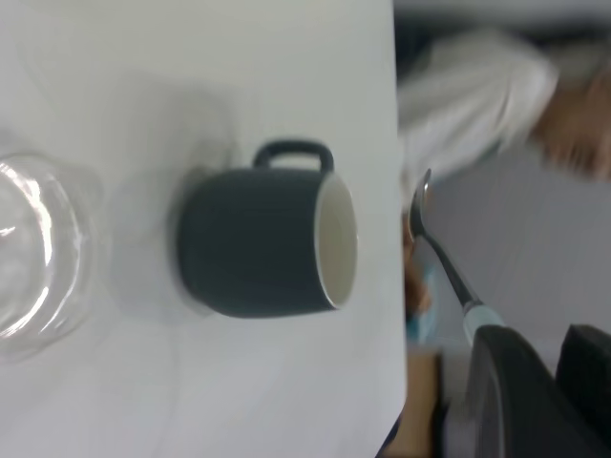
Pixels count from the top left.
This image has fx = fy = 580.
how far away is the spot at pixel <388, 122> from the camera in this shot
Approximately 81.2 cm
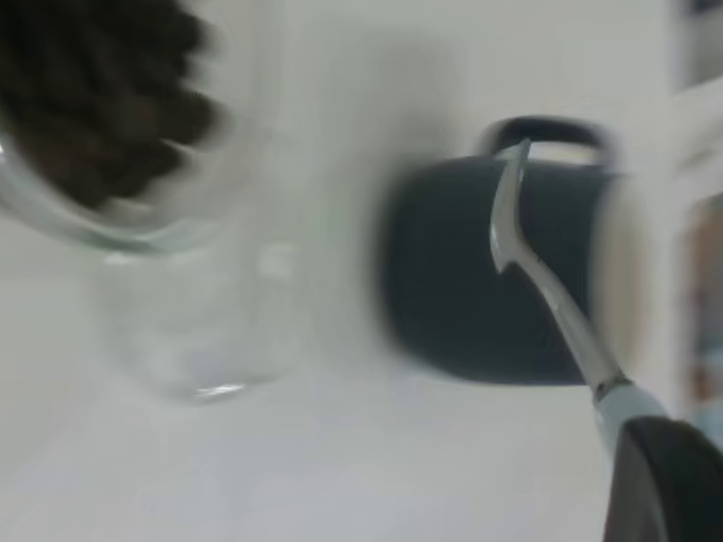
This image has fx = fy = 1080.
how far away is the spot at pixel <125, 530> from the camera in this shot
Approximately 30.9 cm
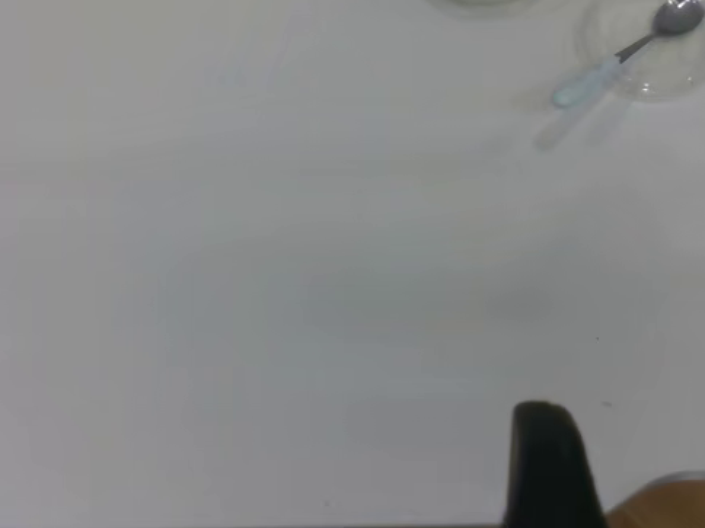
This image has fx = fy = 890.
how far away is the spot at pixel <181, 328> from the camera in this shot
Approximately 51.6 cm
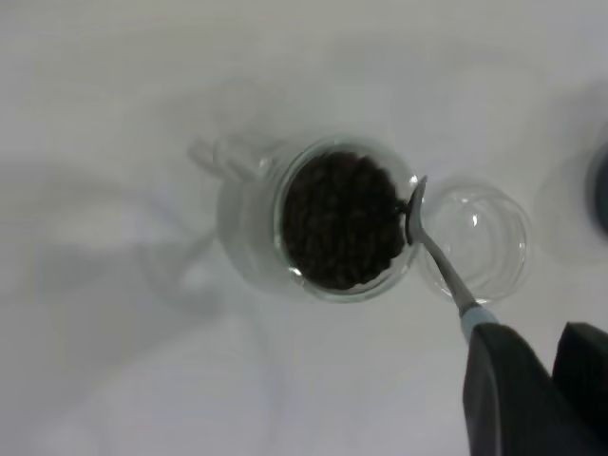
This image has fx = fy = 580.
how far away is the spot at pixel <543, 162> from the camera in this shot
Approximately 46.2 cm
